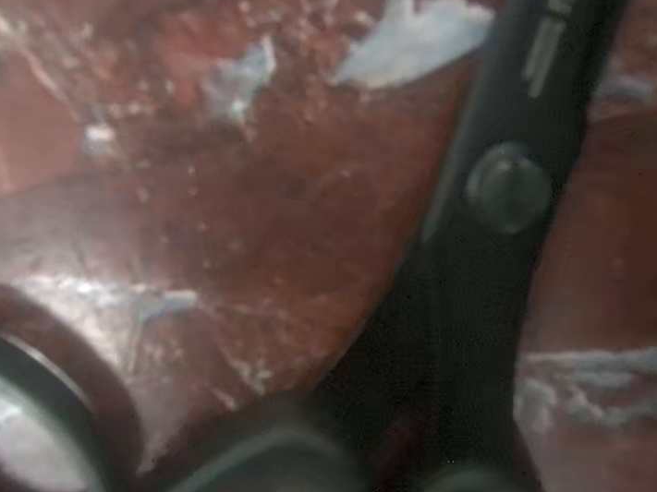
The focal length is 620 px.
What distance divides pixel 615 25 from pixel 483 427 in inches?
1.98

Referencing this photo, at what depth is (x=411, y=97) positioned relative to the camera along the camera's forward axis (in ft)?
0.236

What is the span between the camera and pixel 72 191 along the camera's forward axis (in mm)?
74

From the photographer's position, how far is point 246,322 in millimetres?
82

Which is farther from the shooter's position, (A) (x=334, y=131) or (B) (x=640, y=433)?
(B) (x=640, y=433)

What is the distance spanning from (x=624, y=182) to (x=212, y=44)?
53 mm

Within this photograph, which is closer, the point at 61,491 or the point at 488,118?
the point at 488,118

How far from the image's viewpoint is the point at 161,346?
8.3cm

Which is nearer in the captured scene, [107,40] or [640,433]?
[107,40]

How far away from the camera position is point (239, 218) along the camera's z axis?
7.7 cm

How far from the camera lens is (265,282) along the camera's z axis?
0.080 m

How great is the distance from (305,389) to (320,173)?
0.029 m

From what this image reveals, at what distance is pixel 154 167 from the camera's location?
73mm

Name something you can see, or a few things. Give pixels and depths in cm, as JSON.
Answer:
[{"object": "all-black scissors", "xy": [524, 100], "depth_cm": 7.1}]

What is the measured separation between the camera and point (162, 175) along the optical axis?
7.4 centimetres

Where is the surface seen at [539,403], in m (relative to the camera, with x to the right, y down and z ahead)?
(0.030, 0.021, 0.091)

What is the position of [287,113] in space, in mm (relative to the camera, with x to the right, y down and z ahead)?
(-5, -15, 72)
